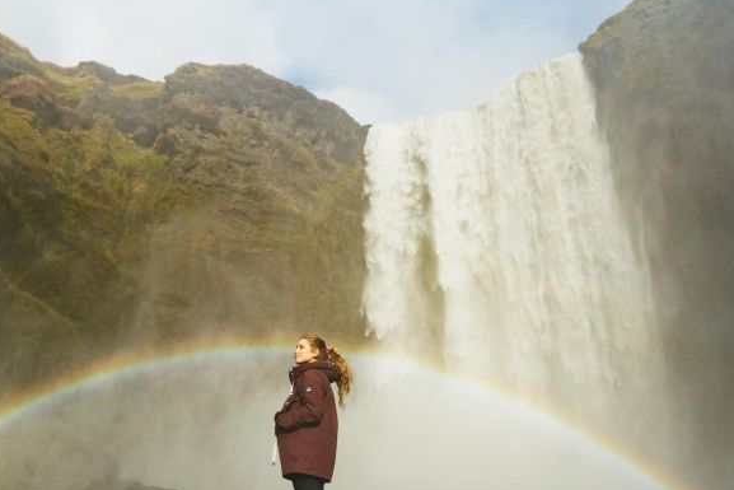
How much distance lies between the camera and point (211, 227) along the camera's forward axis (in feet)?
162

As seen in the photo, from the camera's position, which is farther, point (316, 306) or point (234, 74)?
point (234, 74)

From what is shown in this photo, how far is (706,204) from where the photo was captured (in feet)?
119

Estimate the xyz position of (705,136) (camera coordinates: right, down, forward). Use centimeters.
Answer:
(1621, -518, 3693)

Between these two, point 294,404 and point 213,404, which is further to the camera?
point 213,404

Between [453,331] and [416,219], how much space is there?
8.93 m

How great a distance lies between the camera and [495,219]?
43947 mm

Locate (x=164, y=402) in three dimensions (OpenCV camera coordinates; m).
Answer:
(-12.32, 9.60, 42.70)

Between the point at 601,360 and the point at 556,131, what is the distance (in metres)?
13.6

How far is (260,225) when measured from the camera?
50332 millimetres

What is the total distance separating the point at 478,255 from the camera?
4377 centimetres

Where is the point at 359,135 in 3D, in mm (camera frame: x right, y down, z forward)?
(-711, -8629, 57751)

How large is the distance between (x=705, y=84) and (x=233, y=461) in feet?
108

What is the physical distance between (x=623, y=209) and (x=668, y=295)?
5367 mm

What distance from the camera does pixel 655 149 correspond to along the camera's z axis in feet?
128

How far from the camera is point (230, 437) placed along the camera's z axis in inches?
1737

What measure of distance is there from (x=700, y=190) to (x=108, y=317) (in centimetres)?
3313

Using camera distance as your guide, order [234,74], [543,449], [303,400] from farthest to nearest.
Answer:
[234,74], [543,449], [303,400]

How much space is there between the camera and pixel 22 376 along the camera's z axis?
36.7 meters

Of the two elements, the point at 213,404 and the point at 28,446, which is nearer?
the point at 28,446

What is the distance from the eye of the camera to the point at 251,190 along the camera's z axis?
51973 millimetres

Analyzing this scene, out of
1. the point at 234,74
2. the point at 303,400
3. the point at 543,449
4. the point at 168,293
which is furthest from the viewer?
the point at 234,74

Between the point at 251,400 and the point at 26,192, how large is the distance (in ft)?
61.9
